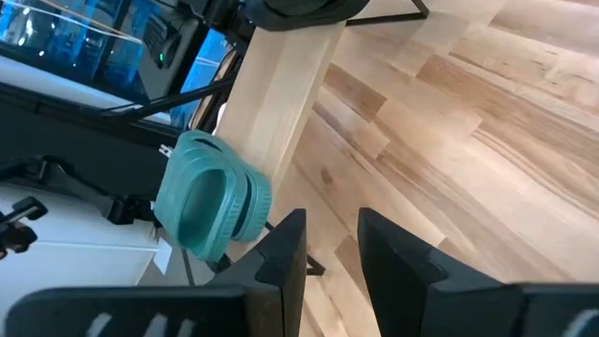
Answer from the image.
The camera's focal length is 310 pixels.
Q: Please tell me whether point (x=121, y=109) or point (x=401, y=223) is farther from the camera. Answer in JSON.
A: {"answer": "point (x=121, y=109)"}
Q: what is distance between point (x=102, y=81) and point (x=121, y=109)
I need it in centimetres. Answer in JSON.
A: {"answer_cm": 318}
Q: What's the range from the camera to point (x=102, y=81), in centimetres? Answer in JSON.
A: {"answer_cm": 332}
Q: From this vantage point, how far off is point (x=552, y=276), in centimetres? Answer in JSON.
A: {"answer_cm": 27}
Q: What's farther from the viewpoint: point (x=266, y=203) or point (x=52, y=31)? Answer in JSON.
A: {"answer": "point (x=52, y=31)"}
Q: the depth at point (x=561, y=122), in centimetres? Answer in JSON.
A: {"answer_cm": 29}
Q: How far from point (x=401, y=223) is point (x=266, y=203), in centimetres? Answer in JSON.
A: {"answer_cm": 17}
